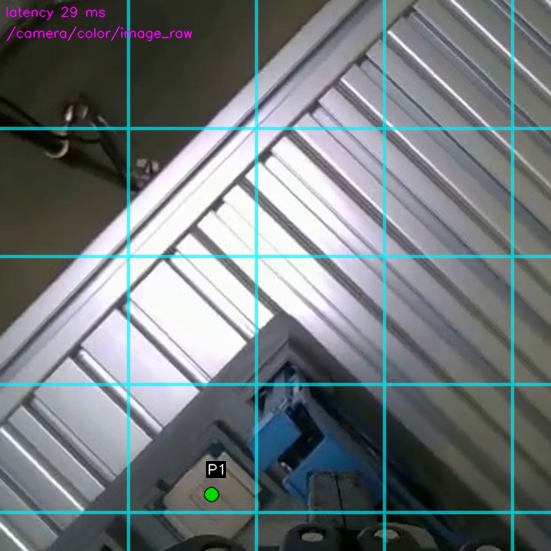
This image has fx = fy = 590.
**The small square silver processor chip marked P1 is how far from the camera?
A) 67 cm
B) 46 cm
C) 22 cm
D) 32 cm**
D)

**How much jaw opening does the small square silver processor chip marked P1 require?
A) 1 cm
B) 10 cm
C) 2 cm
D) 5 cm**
D)

